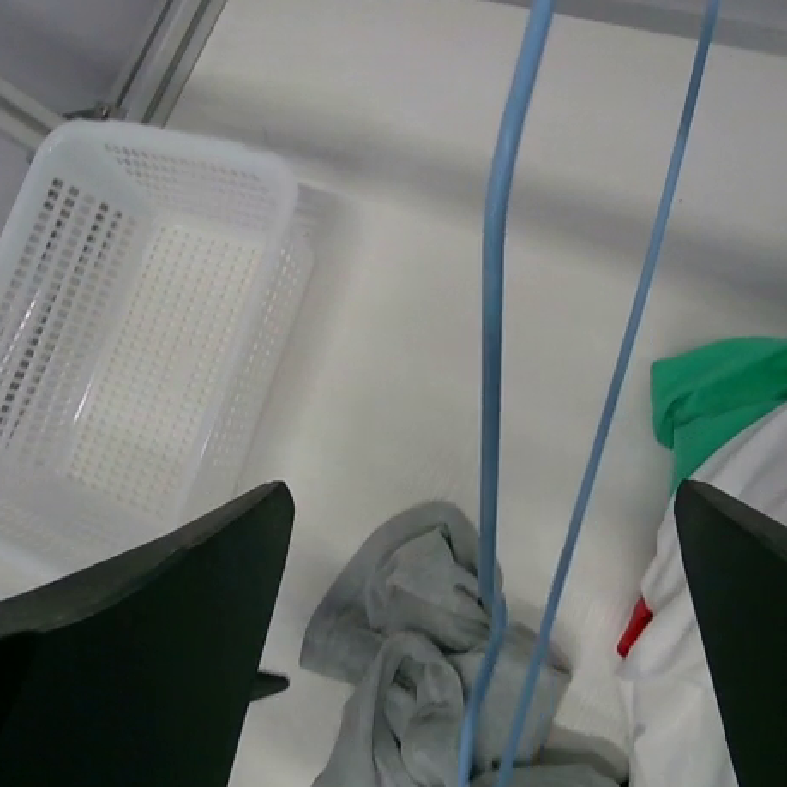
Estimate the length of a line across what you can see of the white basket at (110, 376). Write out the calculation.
Actual size ≈ 34.7 cm
Edges: (41, 571), (193, 137)
Size in pixels = √((193 − 41)² + (571 − 137)²) = 460 px
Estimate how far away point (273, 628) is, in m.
0.539
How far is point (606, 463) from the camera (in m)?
0.493
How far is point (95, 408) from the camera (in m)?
0.622
